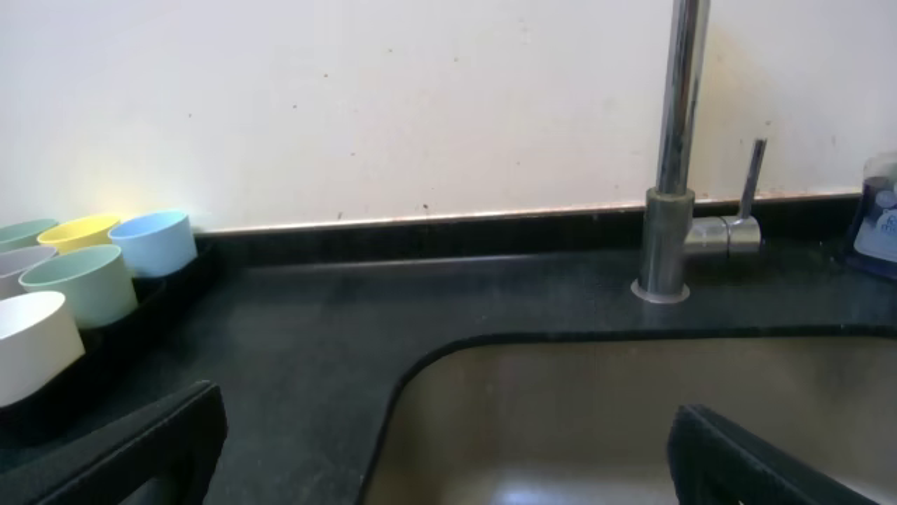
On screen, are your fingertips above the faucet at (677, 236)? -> No.
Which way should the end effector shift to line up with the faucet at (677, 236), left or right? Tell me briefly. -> For the faucet at (677, 236), it's right.
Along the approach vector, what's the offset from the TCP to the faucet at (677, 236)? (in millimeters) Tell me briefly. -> Roughly 232 mm ahead of the tips.
